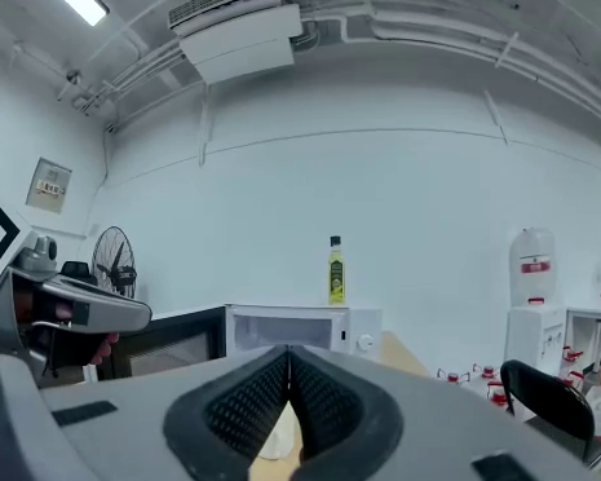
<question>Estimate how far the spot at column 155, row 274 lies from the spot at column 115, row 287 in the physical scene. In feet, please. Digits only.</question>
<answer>1.1</answer>
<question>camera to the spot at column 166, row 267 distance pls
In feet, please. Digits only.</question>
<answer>4.6</answer>
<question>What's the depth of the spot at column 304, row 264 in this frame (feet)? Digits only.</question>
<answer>4.0</answer>
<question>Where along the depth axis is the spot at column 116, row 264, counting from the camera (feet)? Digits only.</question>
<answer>3.6</answer>
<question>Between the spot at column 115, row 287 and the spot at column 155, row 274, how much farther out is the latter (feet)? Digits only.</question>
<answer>0.9</answer>
